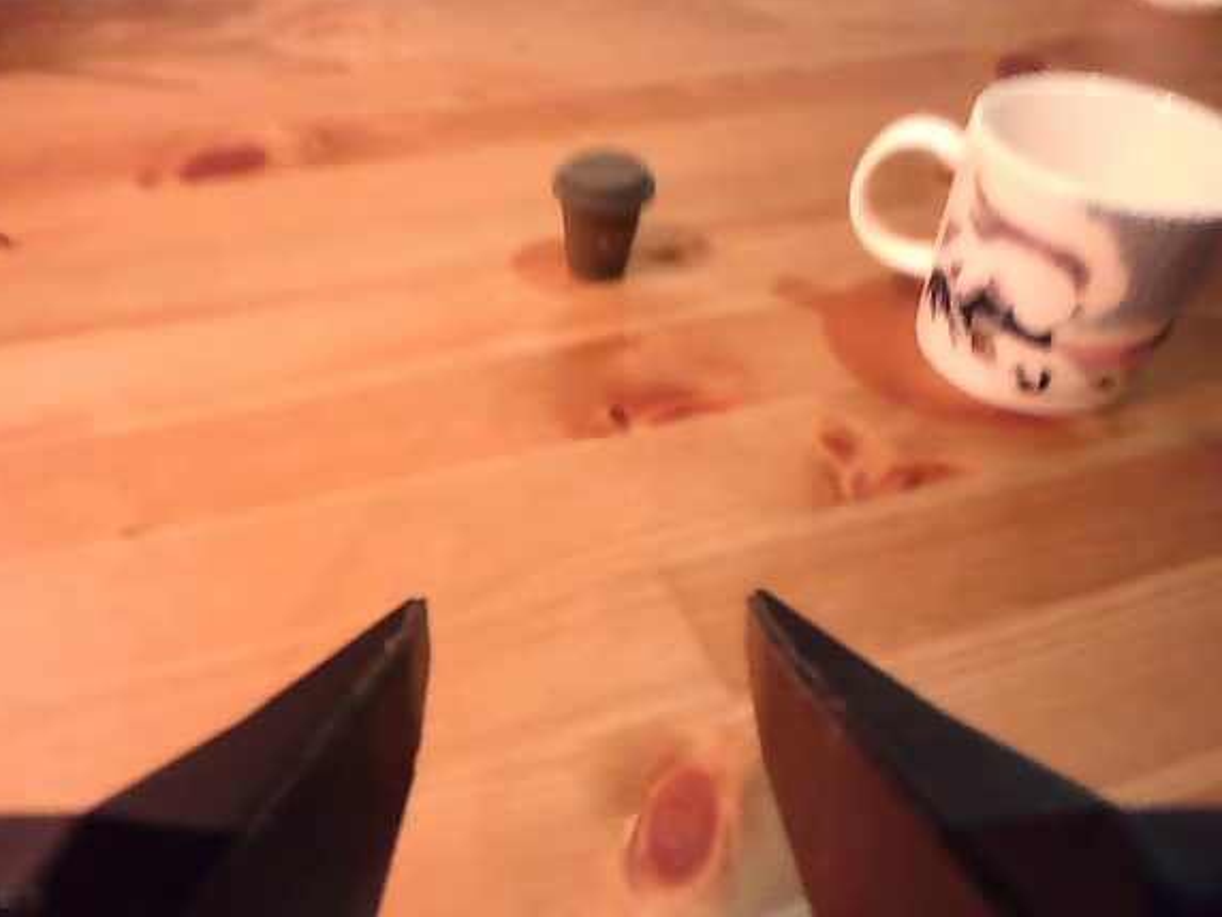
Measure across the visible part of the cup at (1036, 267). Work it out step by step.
True size ≈ 11.0 cm
Endpoints: (1036, 73), (1036, 413)
Apparent size = 413 − 73 = 340 px
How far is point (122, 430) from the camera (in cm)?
29.1
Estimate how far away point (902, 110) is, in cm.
47.2
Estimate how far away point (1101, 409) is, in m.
0.314
